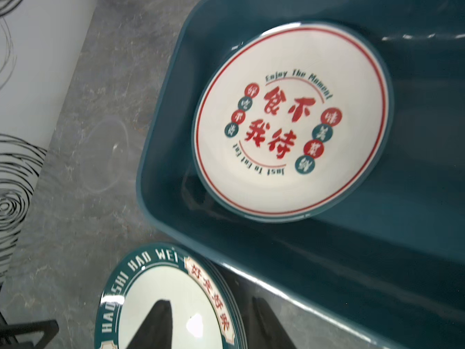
[request] What side-to-side motion aligns the claw with the teal bin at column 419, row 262?
[reply] From here, 16.8 cm right.
[request] Quick check: fingertips to the teal bin, along the approach axis, how far?
[reply] That'd be 7.0 cm.
